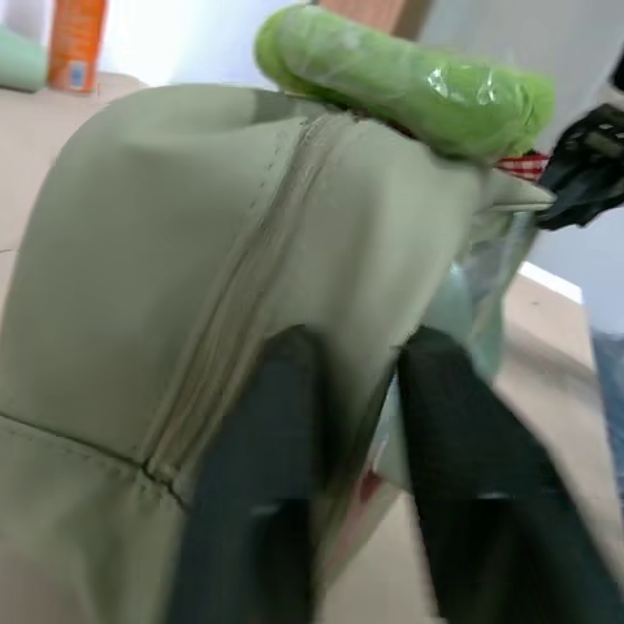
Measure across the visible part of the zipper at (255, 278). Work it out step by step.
Actual span ≈ 8.4 cm
Edge pixels: (168, 478), (327, 115)
Span in pixels = √((327 − 168)² + (478 − 115)²) = 396 px
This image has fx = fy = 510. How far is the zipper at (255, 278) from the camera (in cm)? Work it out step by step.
Depth = focal length × actual span / span in pixels = 510 × 8.4 / 396 = 10.8 cm
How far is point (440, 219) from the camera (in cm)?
10.3
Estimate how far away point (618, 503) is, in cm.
30.6
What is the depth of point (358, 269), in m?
0.093
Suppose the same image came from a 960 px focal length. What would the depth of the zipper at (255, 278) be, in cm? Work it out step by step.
Depth = focal length × actual span / span in pixels = 960 × 8.4 / 396 = 20.4 cm
